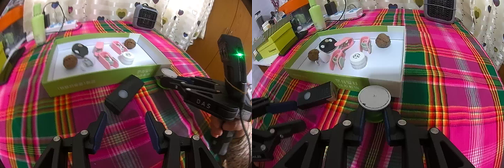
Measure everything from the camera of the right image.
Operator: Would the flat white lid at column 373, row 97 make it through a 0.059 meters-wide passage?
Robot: Yep
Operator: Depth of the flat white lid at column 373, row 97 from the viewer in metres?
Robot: 0.110 meters
